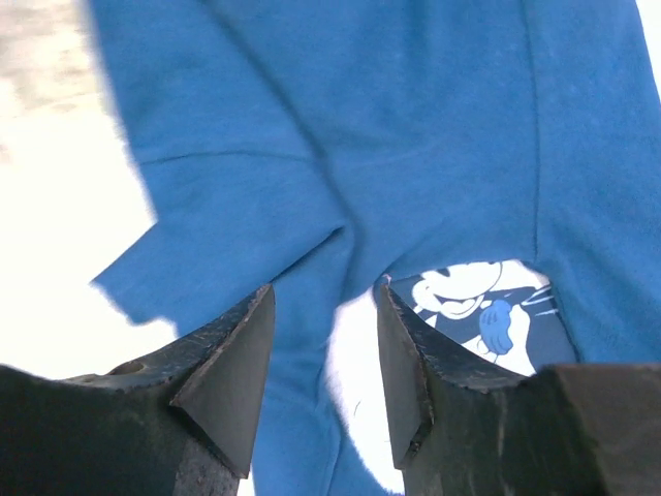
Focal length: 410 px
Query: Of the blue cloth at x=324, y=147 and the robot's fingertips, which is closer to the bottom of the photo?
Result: the robot's fingertips
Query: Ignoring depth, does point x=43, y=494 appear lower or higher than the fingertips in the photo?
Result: lower
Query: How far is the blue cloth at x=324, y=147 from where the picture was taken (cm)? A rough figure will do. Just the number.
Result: 21
